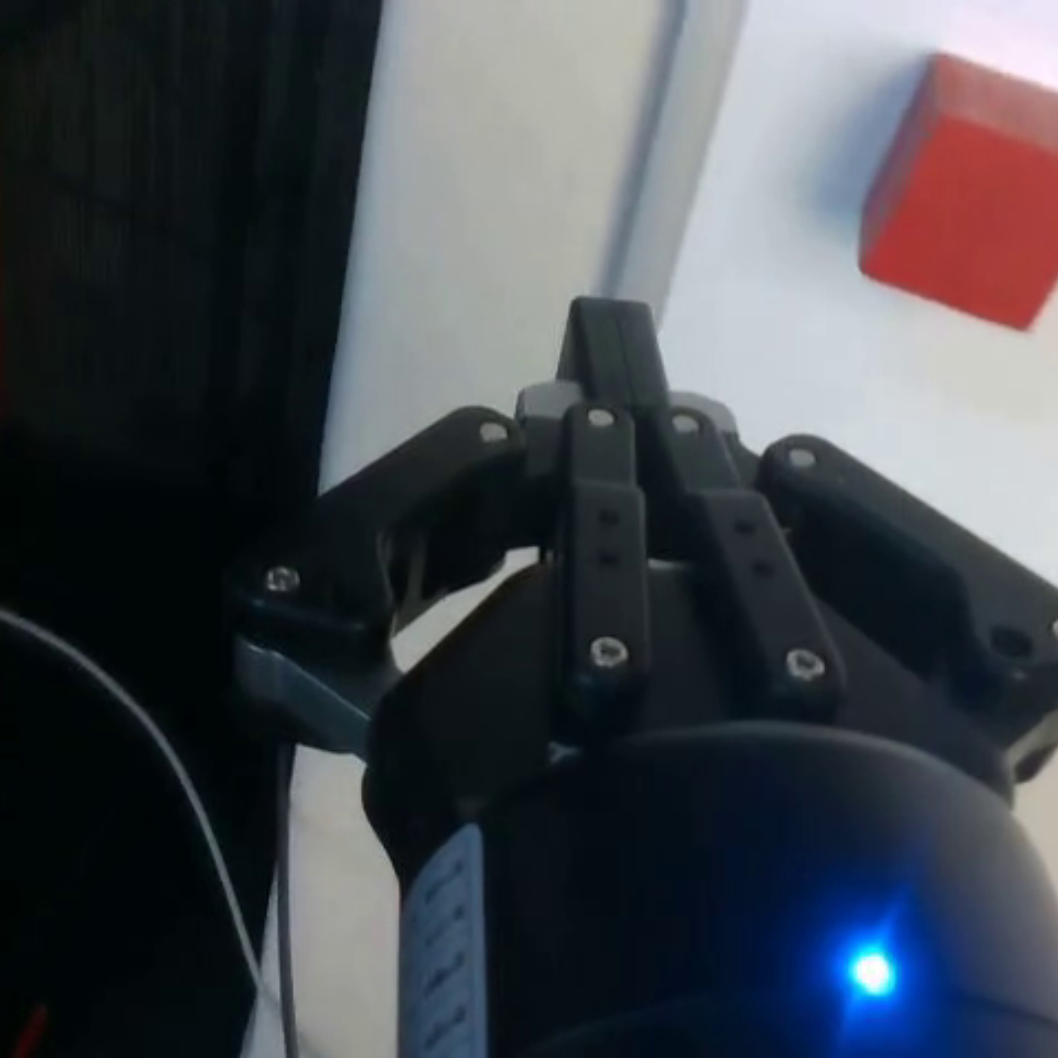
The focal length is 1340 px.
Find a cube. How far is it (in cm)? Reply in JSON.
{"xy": [995, 186], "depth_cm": 34.7}
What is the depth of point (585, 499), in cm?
16.1
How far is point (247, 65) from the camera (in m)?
1.277
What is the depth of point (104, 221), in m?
1.420
